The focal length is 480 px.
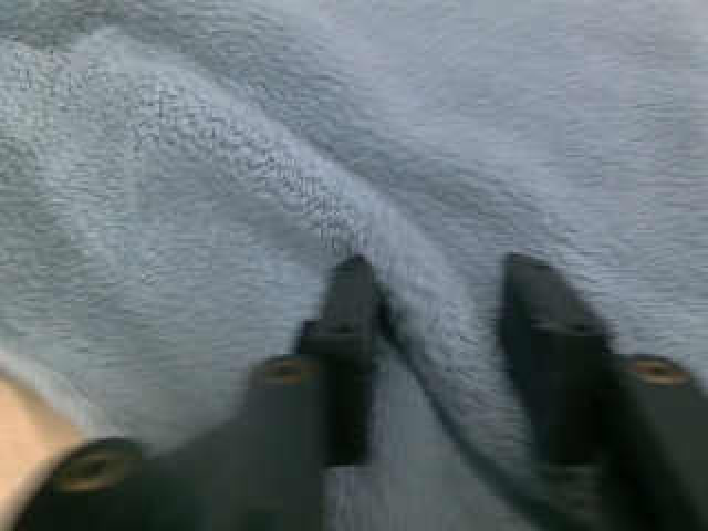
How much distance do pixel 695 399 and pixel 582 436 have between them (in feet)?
0.065

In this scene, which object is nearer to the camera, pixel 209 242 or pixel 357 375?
pixel 357 375

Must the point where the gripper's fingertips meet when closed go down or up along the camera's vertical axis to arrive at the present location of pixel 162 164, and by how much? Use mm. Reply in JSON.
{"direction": "up", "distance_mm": 35}

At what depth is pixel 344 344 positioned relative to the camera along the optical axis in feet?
0.255

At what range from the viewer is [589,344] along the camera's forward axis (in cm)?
7.3

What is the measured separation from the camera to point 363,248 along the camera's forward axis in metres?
0.114

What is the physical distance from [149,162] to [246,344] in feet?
0.213

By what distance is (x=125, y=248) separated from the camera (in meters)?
0.132

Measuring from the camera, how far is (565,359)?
0.074 metres

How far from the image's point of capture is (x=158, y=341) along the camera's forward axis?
11.6cm

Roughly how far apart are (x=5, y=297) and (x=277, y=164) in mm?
76

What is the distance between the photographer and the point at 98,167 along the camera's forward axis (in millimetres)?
145

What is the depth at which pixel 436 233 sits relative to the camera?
124 millimetres

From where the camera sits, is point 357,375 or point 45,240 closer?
point 357,375

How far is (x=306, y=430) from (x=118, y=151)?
0.379 feet

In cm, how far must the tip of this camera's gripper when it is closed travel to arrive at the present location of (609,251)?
4.7

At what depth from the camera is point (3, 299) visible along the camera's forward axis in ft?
0.421

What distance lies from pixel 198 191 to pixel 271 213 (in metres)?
0.023

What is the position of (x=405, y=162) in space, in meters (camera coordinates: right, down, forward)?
(0.014, -0.028, 0.130)

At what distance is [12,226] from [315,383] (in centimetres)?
11.3

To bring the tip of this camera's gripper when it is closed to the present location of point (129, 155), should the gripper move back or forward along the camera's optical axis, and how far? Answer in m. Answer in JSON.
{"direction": "forward", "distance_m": 0.033}

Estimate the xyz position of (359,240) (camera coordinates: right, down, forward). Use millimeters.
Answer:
(2, -6, 116)

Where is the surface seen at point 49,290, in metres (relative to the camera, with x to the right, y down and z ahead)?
(-0.077, 0.006, 0.129)

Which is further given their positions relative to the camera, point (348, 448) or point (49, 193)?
point (49, 193)

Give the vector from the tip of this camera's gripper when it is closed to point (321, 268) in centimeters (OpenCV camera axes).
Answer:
(-2.7, -0.6, 0.8)
